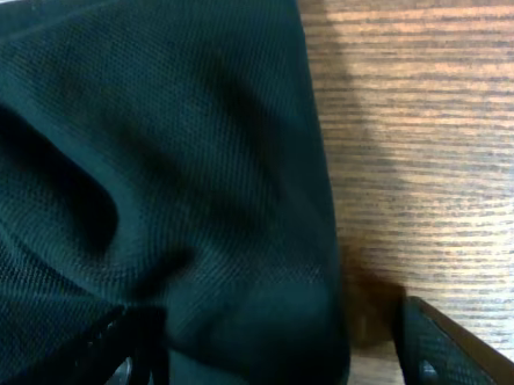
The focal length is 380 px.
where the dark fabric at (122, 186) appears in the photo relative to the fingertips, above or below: Above.
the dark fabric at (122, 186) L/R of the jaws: Left.
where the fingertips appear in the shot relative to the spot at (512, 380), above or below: Above.
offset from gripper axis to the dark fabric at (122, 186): Left: 39 millimetres and up: 31 millimetres.
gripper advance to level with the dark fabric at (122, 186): 9 millimetres.
